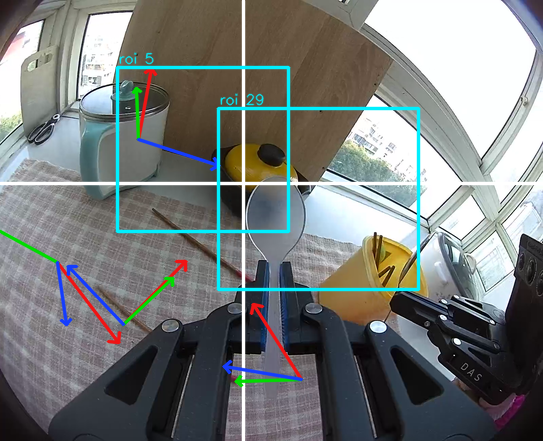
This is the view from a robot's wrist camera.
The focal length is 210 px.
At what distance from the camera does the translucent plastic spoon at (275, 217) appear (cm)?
Depth: 12.6 centimeters.
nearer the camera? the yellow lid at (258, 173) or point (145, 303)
Point (145, 303) is closer to the camera.
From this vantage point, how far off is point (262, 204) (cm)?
Looks like 12.6 centimeters.
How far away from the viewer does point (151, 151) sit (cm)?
The camera is 30.9 centimeters from point (151, 151).
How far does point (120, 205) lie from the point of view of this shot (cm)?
Close to 28.8 centimeters.
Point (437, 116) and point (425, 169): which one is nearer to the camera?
Point (437, 116) is closer to the camera.
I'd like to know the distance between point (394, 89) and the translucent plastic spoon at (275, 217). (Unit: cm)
About 49.6 centimeters.
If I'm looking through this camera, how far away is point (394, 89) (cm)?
Point (394, 89) sits about 37.9 centimeters away.
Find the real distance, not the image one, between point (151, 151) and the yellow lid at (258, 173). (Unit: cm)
Close to 19.4 centimeters.
